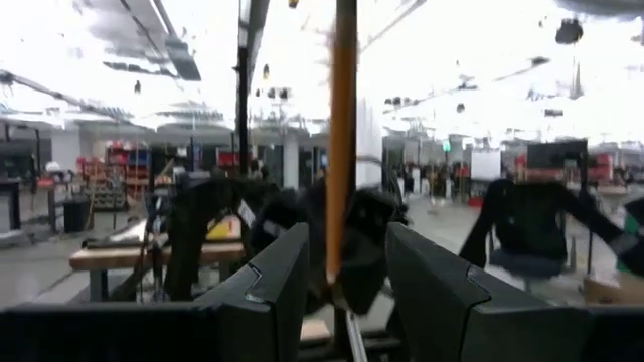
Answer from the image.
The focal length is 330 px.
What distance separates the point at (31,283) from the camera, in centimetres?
Approximately 323.7 cm
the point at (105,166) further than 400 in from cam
No
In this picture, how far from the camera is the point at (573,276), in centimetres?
Approximately 307.3 cm
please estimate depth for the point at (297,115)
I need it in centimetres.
Approximately 516.4 cm
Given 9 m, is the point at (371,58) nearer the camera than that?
Yes
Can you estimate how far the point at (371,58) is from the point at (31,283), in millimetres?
Approximately 4824 mm
